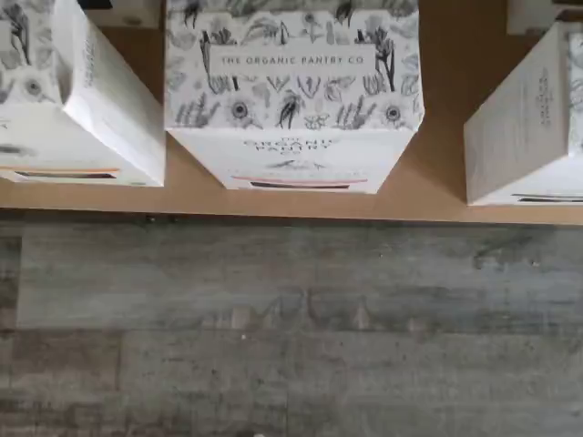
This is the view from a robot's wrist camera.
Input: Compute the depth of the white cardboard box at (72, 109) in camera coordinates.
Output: approx. 10.7 inches
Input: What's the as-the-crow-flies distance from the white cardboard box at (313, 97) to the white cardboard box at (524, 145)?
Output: approx. 5.0 inches
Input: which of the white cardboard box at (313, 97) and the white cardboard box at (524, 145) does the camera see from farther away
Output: the white cardboard box at (524, 145)
